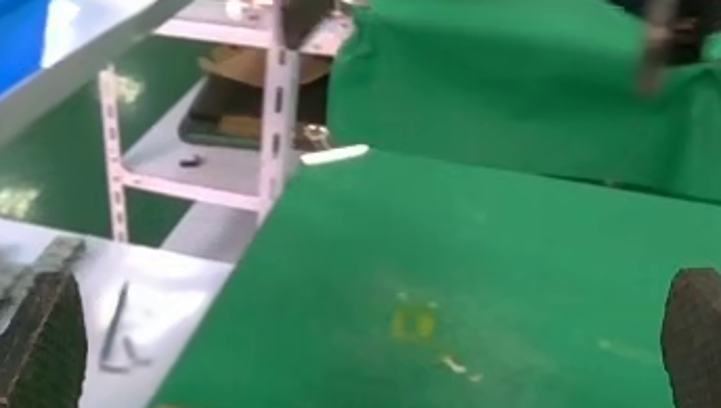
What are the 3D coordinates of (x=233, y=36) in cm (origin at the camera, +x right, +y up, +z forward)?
(-22.7, 29.5, 161.6)

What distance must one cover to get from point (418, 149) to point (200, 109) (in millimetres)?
681

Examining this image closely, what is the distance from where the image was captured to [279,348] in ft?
2.301

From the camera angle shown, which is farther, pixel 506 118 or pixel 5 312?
pixel 506 118

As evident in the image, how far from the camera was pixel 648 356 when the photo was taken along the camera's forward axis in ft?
2.422

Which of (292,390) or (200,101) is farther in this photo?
(200,101)

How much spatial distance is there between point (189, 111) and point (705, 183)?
108.4 cm

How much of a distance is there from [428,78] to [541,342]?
78.6 cm

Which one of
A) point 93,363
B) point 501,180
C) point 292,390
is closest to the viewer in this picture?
point 292,390

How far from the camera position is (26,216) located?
2.083m

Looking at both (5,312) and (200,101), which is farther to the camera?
(200,101)

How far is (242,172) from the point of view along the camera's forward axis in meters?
1.862

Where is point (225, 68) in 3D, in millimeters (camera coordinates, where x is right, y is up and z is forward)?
(-321, 318, 2143)

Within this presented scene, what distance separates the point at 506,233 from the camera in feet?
2.874

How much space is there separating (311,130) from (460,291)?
115.6cm

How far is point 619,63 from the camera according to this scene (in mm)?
1390

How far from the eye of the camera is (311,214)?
872mm

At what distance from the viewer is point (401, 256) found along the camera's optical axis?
2.708ft

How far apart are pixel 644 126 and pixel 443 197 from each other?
0.616 metres

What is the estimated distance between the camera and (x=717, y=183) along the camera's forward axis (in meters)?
1.435

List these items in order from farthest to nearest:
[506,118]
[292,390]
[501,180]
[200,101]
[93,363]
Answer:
[200,101] > [506,118] > [501,180] > [93,363] > [292,390]

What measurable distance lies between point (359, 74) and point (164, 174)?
540 millimetres

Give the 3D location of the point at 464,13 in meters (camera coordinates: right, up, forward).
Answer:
(0.157, 0.292, 1.428)
